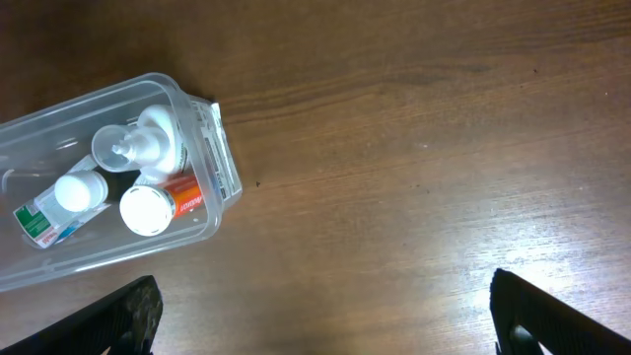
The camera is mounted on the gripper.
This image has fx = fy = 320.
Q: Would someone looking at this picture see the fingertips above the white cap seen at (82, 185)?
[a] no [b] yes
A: a
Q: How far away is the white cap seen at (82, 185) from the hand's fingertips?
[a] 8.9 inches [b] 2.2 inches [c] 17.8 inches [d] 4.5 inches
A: a
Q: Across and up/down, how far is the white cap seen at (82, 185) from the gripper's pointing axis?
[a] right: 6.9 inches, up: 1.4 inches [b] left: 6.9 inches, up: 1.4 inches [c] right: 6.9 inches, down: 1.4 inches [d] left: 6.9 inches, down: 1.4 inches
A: d
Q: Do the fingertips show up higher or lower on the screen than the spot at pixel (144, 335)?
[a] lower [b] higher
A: b
